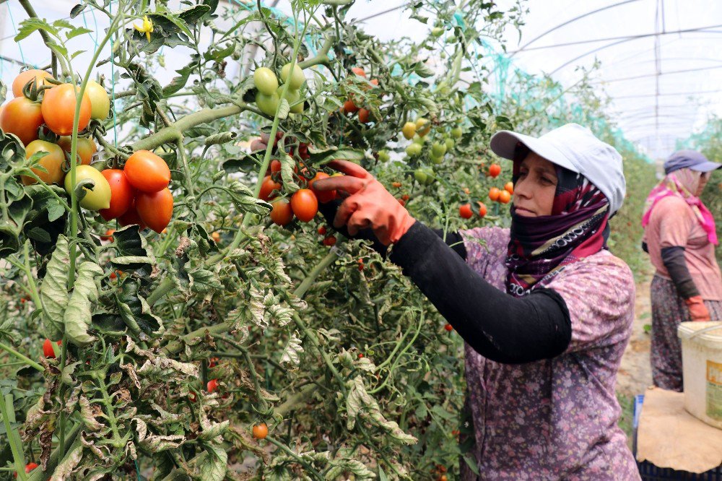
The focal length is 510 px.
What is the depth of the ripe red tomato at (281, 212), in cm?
100.1
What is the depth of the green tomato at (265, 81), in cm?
85.9
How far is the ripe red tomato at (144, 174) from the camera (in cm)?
63.5
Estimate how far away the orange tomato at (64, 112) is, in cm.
57.2
